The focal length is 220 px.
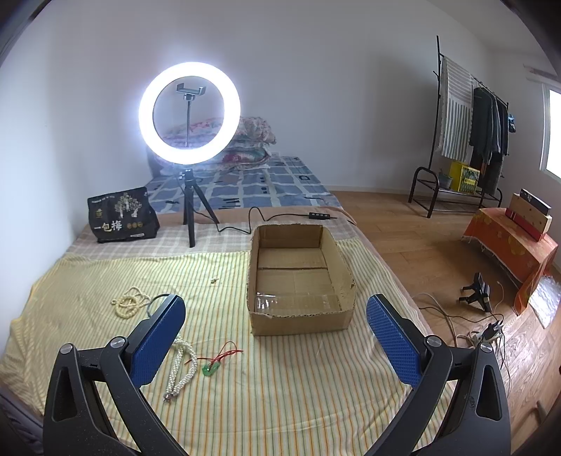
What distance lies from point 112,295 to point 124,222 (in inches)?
10.01

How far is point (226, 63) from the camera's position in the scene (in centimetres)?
126.5

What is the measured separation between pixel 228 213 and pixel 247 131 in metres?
0.65

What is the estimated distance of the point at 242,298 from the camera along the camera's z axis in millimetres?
391

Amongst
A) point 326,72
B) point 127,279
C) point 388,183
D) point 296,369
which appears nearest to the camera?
point 296,369

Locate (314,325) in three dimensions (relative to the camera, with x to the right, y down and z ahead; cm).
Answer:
(5.9, 14.1, 30.5)

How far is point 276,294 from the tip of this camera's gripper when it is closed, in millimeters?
282

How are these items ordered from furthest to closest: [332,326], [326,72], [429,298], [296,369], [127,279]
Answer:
[326,72] > [429,298] > [127,279] > [332,326] > [296,369]

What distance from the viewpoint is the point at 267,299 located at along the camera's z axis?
387mm

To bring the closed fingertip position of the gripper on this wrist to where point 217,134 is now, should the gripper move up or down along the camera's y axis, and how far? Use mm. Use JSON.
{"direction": "up", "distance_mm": 268}

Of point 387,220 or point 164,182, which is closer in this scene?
point 164,182

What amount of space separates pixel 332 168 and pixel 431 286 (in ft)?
4.26

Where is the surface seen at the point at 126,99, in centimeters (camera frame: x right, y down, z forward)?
(-77.0, -68.4, 74.4)

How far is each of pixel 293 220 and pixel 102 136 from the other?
0.89 m

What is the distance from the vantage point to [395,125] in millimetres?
1599

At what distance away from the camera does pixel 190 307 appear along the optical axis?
1.196 feet

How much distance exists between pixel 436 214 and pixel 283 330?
1.95 m

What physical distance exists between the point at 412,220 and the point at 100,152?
6.568 ft

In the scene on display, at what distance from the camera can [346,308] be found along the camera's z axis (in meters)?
0.34

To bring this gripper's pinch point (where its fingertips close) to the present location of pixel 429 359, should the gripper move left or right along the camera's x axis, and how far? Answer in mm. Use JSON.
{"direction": "right", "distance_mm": 54}

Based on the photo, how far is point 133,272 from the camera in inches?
16.96

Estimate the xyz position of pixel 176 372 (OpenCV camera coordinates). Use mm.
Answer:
(-149, 210, 249)

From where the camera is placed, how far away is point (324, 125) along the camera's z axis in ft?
5.25

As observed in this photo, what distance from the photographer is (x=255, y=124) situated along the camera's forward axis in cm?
111.8

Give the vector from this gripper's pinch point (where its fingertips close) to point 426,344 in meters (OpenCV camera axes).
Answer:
(0.056, 0.006, -0.070)

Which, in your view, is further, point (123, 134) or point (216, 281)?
point (123, 134)

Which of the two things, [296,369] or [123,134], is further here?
[123,134]
